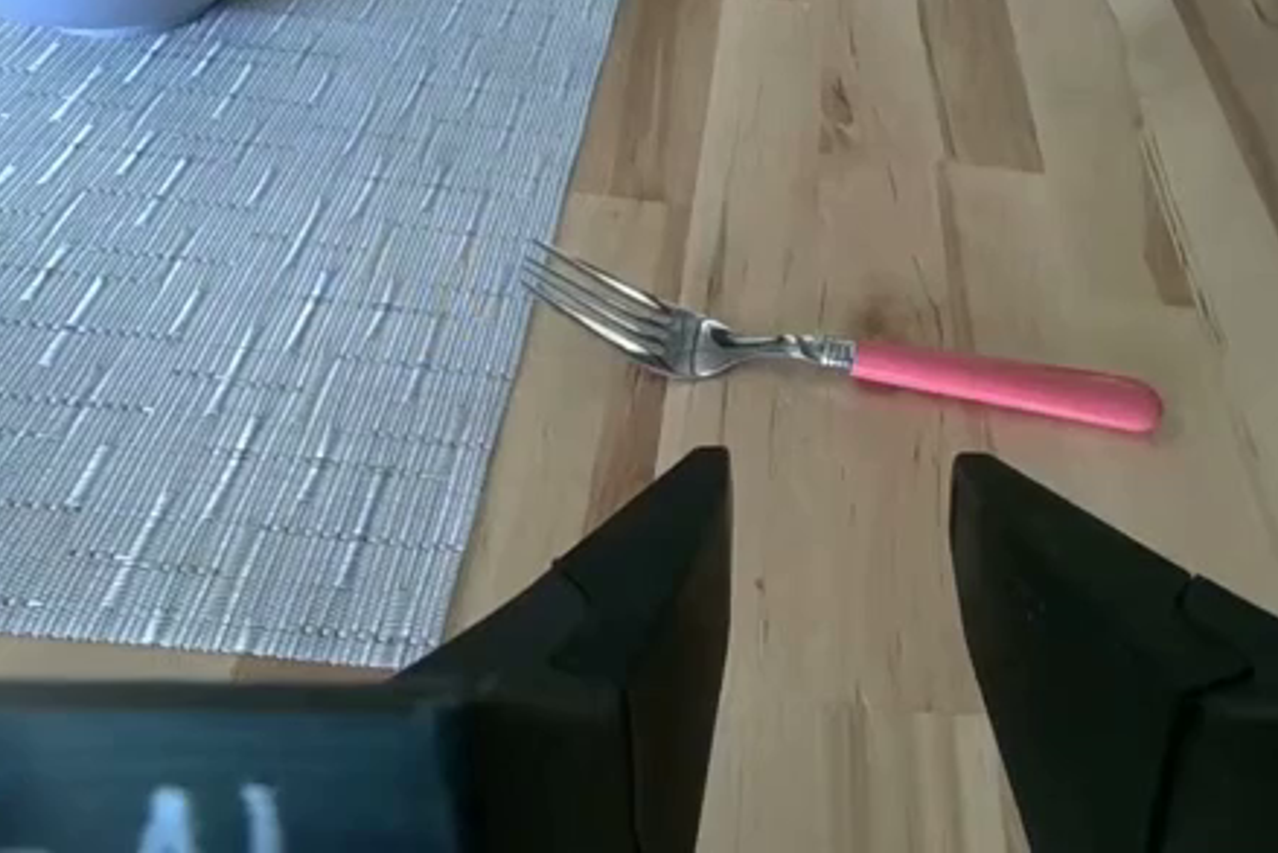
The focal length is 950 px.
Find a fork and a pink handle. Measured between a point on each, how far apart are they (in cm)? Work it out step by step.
Fork: at (665, 333), depth ≈ 29.0 cm
Pink handle: at (1061, 391), depth ≈ 28.3 cm
Gap across the image ≈ 12.1 cm
Depth gap = 29.0 - 28.3 = 0.7 cm
Straight-line distance = sqrt(gap across the image^2 + depth gap^2) = sqrt(12.1^2 + 0.7^2) = 12.1 cm
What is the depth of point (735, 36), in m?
0.40
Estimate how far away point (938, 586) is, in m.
0.25
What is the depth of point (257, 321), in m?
0.28
